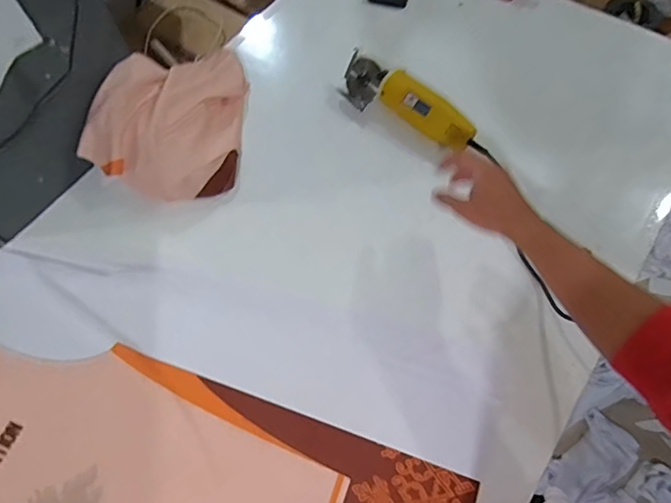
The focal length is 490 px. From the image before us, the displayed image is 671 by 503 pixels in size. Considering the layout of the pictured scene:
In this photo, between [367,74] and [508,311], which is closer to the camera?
[508,311]

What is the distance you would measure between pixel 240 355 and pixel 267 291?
9.4cm

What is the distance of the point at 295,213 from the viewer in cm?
73.3

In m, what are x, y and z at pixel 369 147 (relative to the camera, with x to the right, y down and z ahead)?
(0.055, -0.166, 0.774)

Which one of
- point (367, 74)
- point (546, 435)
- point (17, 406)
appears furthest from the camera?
point (367, 74)

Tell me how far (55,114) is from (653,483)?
1.53 metres

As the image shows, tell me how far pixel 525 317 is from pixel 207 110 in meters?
0.57

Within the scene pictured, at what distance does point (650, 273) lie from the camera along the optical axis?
1424 millimetres

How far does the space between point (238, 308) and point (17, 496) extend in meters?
0.33

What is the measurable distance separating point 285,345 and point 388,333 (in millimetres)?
142

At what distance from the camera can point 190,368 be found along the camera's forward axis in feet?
2.13

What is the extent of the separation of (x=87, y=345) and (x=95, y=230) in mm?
177

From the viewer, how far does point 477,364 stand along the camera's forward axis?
0.62 meters

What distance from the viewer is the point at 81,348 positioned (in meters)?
0.66

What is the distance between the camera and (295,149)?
78.2 cm

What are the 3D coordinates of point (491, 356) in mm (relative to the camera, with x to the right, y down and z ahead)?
(204, 137, 626)

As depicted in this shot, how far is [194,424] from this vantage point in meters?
0.61

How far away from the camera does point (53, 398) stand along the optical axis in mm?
634

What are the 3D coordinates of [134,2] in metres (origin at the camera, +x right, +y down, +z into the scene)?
(-0.669, -0.832, 1.657)

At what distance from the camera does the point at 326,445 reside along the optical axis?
59.5cm

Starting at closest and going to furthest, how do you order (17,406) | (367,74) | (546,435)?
(546,435) < (17,406) < (367,74)

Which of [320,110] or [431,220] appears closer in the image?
[431,220]

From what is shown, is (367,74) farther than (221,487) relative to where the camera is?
Yes
